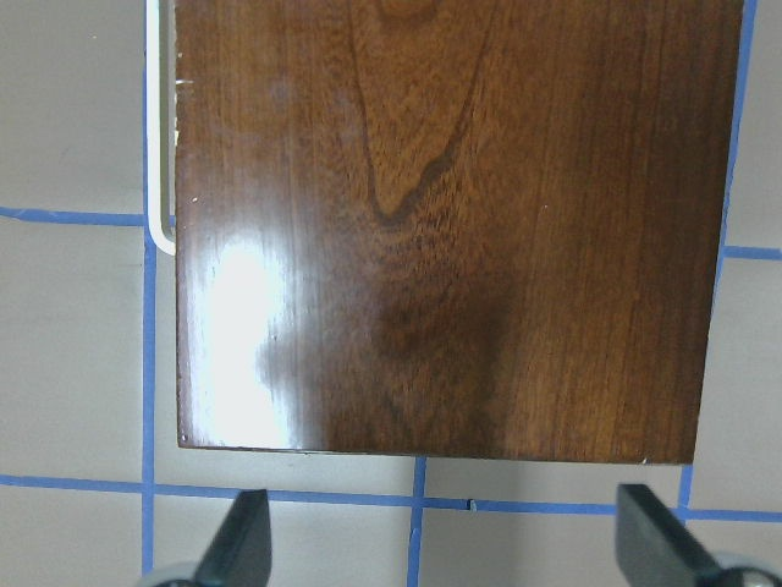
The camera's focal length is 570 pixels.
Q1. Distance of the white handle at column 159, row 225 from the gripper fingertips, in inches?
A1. About 9.3 in

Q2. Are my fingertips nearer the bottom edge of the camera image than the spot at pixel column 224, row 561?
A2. No

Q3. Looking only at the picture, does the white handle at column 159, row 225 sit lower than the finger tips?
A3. No

